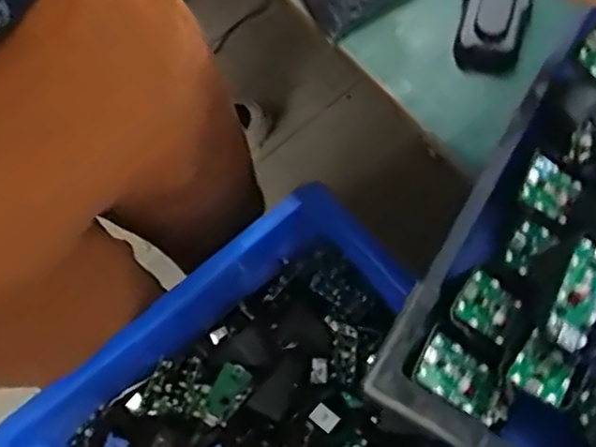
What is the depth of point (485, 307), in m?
0.387
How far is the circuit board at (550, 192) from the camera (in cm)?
41.6
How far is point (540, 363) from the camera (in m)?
0.358
